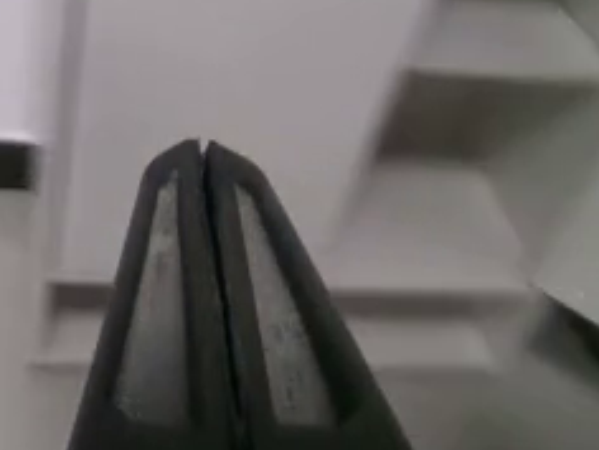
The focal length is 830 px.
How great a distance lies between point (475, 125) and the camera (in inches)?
34.45

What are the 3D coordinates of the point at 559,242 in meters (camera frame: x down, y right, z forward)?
(0.014, 0.207, 0.737)

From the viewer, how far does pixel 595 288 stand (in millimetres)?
745

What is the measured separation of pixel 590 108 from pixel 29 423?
1.743 feet

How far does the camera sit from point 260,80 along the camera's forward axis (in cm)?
54.3

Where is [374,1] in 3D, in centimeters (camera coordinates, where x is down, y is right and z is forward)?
(-13.6, 4.2, 52.2)

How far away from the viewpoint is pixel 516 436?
853mm

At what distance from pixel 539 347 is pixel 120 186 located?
53.2 cm

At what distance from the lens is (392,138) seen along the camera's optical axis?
866mm

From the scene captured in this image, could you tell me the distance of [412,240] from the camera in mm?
786

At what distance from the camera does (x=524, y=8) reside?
742 millimetres

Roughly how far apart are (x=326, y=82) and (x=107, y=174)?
6.32 inches

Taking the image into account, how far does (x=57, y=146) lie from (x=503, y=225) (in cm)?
45.0

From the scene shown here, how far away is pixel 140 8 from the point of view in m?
0.478

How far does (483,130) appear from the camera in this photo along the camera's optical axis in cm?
86.0

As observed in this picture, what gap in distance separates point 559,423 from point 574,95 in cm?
33.4

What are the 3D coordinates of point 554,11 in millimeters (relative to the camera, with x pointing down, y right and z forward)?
(-179, 207, 746)

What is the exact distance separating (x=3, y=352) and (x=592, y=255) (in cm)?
50.9
